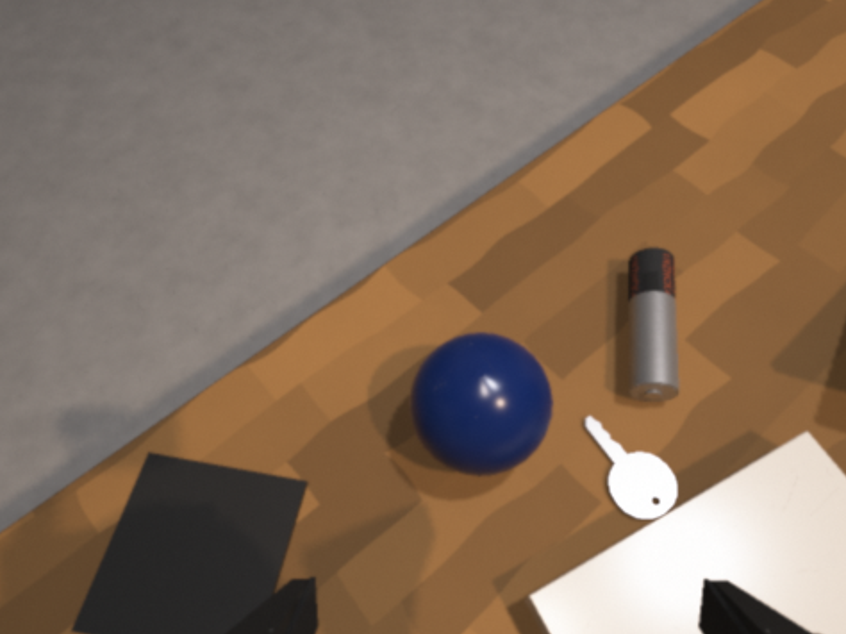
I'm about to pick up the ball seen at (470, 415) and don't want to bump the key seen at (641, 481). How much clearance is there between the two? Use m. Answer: 0.024
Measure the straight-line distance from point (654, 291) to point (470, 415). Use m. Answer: 0.113
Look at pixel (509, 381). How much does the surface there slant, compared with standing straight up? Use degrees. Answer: 68
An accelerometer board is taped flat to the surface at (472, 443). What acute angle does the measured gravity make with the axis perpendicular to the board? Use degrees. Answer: 54
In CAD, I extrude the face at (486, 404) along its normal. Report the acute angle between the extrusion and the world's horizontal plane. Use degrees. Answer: 67
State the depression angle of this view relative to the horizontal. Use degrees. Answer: 59
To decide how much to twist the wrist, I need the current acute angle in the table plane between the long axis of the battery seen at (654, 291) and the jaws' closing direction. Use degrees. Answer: 83
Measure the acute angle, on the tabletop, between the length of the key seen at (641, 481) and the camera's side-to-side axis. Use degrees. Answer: 38
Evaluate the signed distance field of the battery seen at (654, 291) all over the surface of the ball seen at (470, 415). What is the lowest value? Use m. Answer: 0.039
